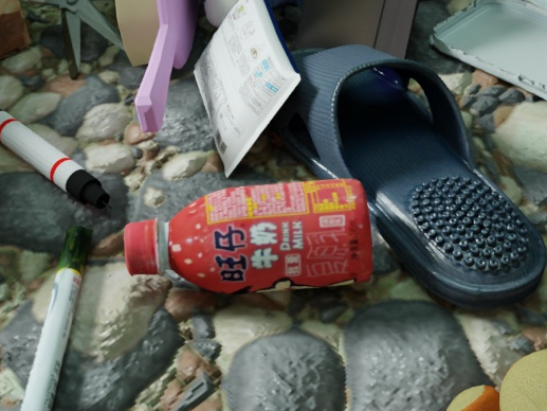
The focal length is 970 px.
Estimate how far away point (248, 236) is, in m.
0.525
